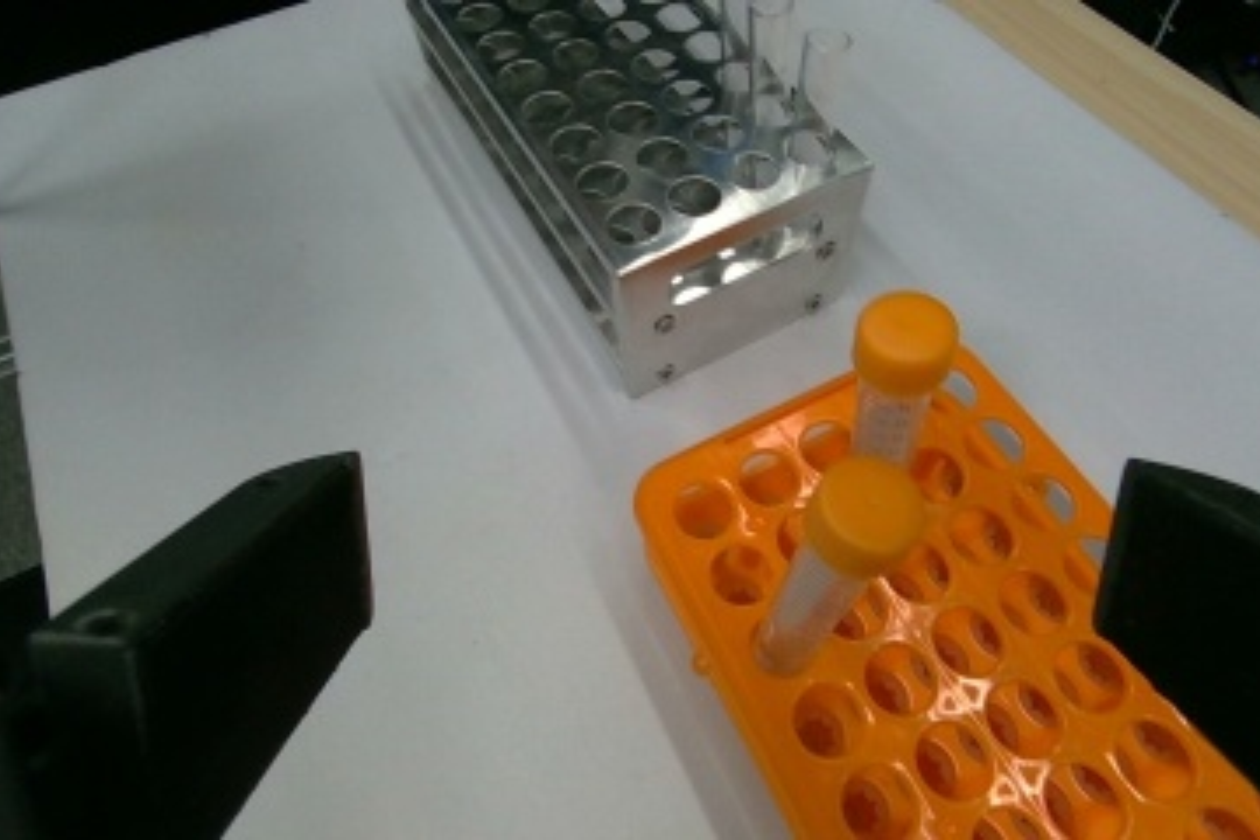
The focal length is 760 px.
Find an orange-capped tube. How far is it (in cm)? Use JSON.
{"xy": [904, 348], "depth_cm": 15.4}
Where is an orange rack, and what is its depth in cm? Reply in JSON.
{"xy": [971, 726], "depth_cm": 19.4}
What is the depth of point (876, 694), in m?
0.205
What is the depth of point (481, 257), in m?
0.349
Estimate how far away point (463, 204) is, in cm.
36.6
